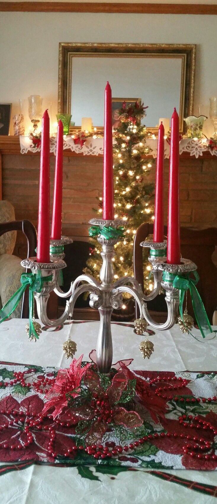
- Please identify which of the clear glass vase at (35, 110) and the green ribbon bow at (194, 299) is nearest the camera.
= green ribbon bow
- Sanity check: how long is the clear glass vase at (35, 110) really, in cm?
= 17.8
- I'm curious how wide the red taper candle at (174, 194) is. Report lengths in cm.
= 1.8
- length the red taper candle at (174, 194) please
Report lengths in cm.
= 25.9
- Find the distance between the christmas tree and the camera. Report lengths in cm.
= 268.1
